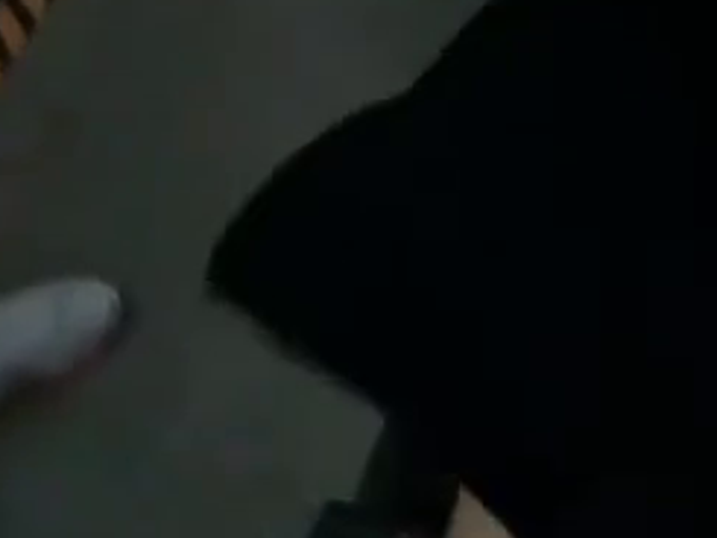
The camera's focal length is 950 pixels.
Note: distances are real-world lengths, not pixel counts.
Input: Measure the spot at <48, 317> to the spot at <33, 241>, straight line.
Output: Around 21.3 centimetres
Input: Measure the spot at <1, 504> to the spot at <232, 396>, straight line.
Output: Around 32.3 centimetres
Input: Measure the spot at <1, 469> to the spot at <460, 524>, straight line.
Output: Around 113.9 centimetres
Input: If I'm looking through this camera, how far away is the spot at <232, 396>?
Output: Around 126.6 centimetres
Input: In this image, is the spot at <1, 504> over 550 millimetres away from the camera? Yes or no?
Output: Yes
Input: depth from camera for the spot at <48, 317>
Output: Around 126.6 centimetres
